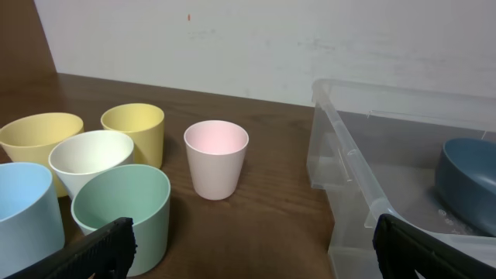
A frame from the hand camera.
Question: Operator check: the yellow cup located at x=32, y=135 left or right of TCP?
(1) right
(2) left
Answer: 2

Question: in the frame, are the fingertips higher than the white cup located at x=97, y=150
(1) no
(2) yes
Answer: 1

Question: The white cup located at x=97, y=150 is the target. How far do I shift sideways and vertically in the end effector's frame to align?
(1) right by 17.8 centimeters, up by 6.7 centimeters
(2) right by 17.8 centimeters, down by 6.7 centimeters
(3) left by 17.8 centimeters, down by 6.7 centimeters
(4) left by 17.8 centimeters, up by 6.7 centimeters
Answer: 3

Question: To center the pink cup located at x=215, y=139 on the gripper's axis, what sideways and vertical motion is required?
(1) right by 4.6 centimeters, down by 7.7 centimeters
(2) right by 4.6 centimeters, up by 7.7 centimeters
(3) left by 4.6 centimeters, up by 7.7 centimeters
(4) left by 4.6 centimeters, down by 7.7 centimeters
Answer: 4

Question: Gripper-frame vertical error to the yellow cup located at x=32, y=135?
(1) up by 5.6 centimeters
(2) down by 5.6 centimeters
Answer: 2

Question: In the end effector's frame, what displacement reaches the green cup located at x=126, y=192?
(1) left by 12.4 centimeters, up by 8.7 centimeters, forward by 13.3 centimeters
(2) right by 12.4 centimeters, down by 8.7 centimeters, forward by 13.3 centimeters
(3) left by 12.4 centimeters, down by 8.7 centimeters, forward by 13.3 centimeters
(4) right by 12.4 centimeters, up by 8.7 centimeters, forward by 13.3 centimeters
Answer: 3

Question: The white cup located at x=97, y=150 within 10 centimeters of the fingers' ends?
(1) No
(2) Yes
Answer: 1

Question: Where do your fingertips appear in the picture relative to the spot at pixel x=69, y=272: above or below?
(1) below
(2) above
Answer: 2

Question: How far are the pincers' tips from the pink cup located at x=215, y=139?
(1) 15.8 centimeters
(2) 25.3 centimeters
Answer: 2

